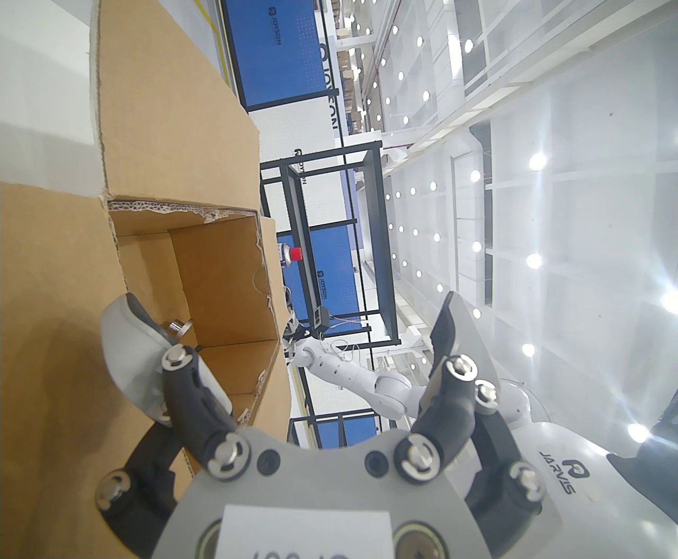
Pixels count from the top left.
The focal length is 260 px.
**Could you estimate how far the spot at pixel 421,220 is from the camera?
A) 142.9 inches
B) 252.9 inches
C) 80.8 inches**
B

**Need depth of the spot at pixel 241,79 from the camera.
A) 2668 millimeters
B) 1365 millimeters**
A

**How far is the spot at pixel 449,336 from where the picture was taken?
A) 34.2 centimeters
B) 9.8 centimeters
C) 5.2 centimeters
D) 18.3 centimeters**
B

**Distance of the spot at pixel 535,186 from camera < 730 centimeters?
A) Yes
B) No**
A

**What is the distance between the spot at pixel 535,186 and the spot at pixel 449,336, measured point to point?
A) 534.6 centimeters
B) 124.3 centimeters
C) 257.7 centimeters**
A

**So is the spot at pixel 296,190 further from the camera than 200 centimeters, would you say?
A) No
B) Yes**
A

